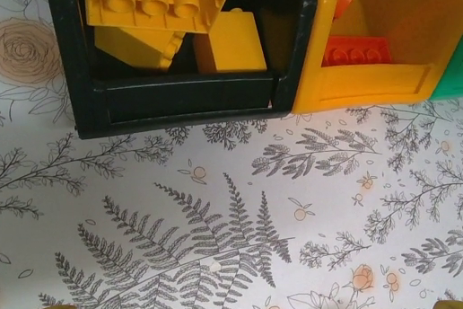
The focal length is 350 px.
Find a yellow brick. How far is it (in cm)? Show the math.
Pixel: (231, 48)
Edges: (194, 52), (258, 37)
Apparent span = √((258 - 194)² + (52 - 37)²) = 66 px
True span ≈ 4.1 cm
Depth = focal length × true span / apparent span = 350 × 4.1 / 66 = 21.7 cm
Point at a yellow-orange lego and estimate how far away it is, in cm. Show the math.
Pixel: (159, 2)
Edges: (86, 4), (222, 4)
Apparent span = 222 - 86 = 136 px
True span ≈ 6.4 cm
Depth = focal length × true span / apparent span = 350 × 6.4 / 136 = 16.5 cm
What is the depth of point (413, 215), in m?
0.275
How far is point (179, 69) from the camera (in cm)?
22.0
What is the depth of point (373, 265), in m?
0.253
